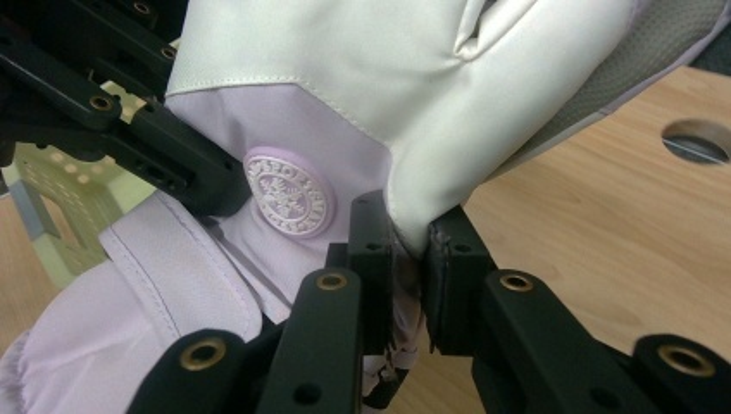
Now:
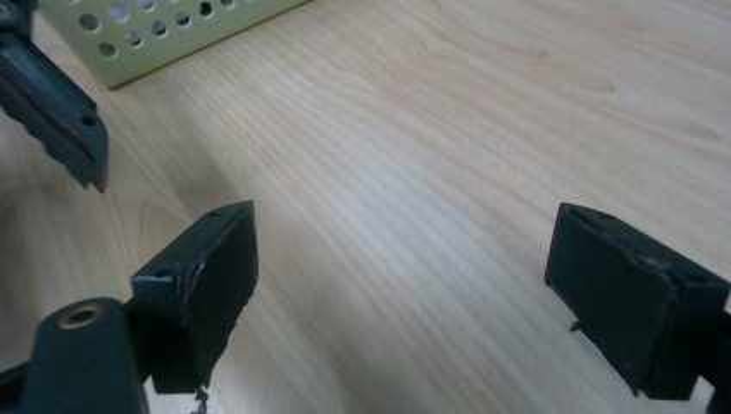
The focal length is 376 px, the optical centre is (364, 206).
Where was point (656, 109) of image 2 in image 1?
[592, 295]
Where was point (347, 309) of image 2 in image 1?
out of view
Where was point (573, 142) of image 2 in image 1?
hidden
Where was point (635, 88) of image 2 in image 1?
[575, 272]
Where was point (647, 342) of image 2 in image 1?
on the gripper
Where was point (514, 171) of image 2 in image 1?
hidden
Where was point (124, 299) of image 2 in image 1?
out of view
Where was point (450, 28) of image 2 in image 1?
hidden
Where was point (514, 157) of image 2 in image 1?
hidden
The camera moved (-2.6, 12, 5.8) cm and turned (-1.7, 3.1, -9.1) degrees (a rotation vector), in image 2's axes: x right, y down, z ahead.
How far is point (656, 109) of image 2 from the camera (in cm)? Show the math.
In image 1: (592, 295)
Lens distortion: small
With the camera's turn undone = (592, 295) rotated by (1.7, -3.1, 9.1) degrees = (548, 313)
Shift in y = 313 - 109 = 204 px
Pixels from centre = 313 - 206 = 107 px
Depth = (focal length × move down - pixels from centre × move ahead) / shift = (376 × 12 - 107 × 5.8) / 204 = (4512 - 620.6) / 204 = 3891.4 / 204 = 19.1 cm
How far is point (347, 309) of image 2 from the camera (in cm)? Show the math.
In image 1: out of view, so can't triangulate
Estimated depth ≈ 13.9 cm
